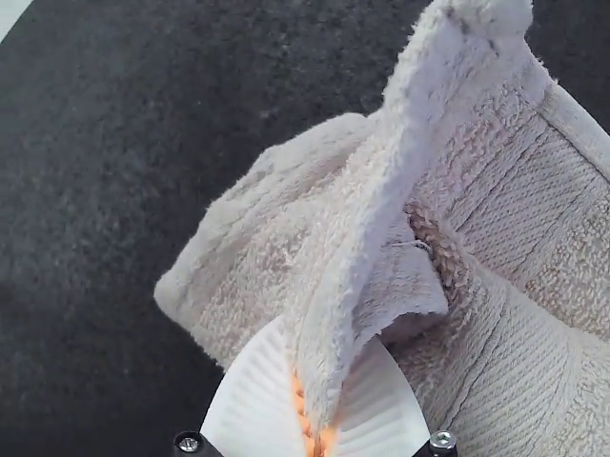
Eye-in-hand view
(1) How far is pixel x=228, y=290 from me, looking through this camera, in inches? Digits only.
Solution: 6.4
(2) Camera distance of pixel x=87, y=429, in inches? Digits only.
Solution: 8.3
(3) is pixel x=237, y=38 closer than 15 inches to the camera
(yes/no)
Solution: yes
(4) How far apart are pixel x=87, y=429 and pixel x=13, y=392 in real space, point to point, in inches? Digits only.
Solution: 2.6
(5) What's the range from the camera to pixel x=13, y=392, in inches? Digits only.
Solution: 9.3
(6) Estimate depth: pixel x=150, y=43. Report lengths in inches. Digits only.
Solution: 10.3
